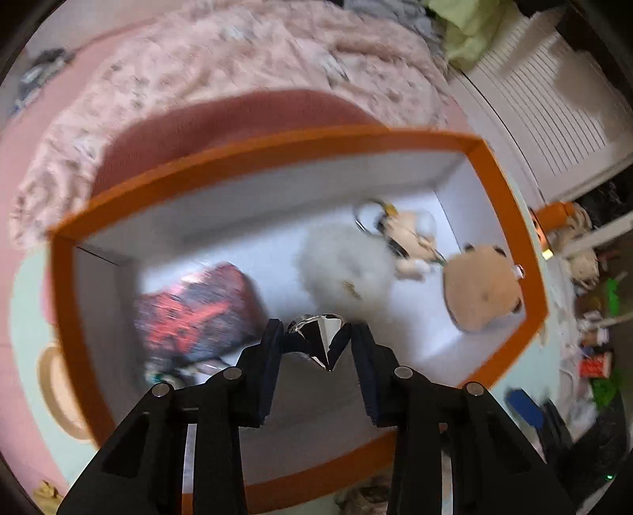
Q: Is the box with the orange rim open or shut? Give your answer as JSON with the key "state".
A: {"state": "open"}
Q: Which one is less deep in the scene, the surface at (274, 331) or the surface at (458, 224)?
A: the surface at (274, 331)
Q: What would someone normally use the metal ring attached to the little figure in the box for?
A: It is normally used to hold keys or to clip the charm onto something like a bag.
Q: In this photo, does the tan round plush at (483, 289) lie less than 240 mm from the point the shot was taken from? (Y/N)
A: Y
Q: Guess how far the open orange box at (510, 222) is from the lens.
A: roughly 121 mm
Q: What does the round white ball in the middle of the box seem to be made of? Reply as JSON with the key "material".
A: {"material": "fluffy fur, real or fake"}
